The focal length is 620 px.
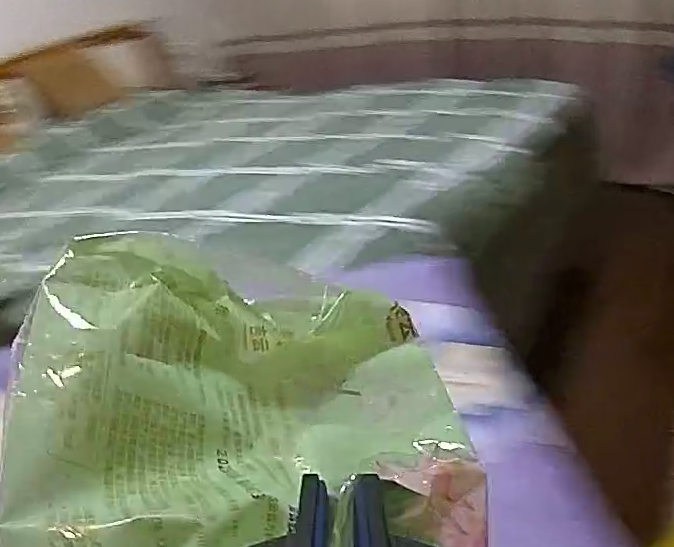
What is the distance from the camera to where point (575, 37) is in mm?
2475

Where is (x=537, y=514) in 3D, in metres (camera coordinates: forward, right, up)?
(0.262, 0.096, -0.112)

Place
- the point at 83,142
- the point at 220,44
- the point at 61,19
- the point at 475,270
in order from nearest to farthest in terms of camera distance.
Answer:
the point at 475,270
the point at 83,142
the point at 61,19
the point at 220,44

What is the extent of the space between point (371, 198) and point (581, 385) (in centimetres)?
82.4

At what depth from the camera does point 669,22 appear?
7.318 feet

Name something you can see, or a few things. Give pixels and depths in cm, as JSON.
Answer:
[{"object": "purple flowered cloth", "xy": [550, 489], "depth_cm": 27.6}, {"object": "crumpled light green plastic wrapper", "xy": [181, 429], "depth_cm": 13.5}]

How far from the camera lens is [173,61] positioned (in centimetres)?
309.1

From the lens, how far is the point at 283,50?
3.257 metres

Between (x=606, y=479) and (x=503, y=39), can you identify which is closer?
(x=606, y=479)

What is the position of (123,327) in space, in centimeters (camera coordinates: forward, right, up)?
(13.9, -5.1, -1.2)

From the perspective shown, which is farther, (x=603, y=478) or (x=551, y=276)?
(x=551, y=276)

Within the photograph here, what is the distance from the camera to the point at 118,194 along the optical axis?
157.5 cm

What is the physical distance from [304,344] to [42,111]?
2631mm

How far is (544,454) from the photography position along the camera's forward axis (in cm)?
30.0

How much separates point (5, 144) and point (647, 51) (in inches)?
105.98

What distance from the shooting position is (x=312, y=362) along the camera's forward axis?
15.4 centimetres

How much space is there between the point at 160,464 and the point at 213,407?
0.019 m

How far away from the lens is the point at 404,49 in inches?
115.25
